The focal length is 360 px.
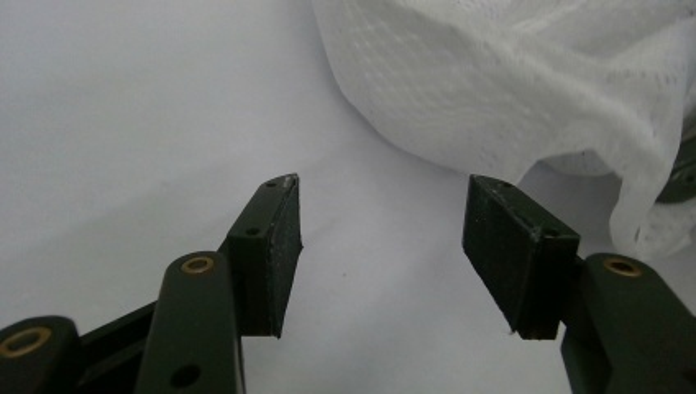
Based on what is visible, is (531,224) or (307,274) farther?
(307,274)

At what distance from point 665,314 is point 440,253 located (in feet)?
0.366

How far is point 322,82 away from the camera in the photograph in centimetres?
18.5

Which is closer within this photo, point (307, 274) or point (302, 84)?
point (307, 274)

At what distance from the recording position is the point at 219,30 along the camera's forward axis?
0.176m

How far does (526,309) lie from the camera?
0.249ft

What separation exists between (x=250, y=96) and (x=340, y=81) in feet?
0.148

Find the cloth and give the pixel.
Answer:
[508, 91]

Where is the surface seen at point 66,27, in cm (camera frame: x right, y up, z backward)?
(-12.0, 7.3, -15.1)

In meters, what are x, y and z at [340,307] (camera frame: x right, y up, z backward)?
(-0.002, -0.045, -0.143)

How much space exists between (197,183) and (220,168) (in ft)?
0.037

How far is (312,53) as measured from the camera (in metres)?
0.191

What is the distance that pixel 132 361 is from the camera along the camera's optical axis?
0.063 m

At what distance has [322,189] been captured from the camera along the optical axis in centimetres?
16.2

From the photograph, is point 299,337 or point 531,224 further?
point 299,337

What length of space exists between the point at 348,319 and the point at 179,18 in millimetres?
161

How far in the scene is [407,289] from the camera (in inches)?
6.16

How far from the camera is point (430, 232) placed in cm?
17.2
